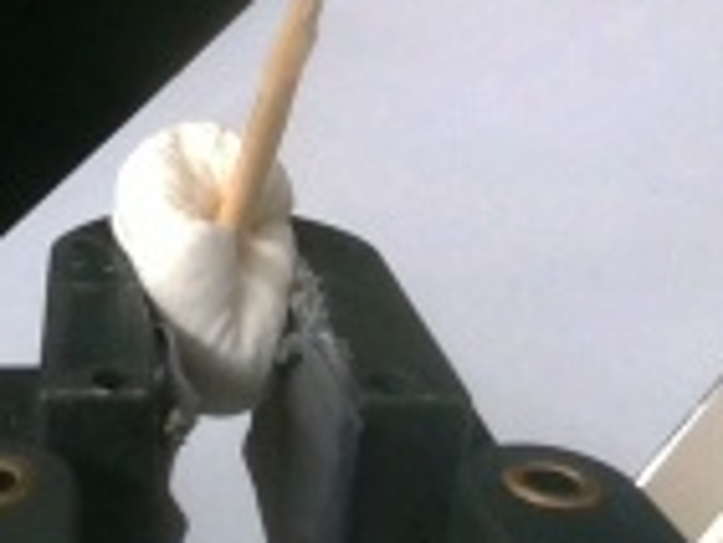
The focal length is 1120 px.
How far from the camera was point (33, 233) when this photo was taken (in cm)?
45.5

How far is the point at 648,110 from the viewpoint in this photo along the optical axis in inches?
13.81

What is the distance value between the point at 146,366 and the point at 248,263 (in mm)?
19

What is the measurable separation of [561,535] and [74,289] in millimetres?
43

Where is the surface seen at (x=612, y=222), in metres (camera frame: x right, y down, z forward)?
(0.065, -0.013, 0.324)

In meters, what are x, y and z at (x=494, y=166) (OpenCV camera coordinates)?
(0.038, -0.033, 0.361)

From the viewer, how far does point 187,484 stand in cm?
31.6

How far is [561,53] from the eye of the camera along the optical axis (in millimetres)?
388

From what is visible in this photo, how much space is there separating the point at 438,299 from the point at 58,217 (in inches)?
7.67

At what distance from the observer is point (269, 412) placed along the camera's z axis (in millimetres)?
102

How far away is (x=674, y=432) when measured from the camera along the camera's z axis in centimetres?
24.6

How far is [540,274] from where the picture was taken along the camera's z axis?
1.049 feet

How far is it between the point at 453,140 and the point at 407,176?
0.77 inches

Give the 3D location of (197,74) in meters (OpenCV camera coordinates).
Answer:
(-0.073, -0.088, 0.494)

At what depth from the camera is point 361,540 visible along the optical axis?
8.2 centimetres

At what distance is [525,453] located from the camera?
7.8 centimetres
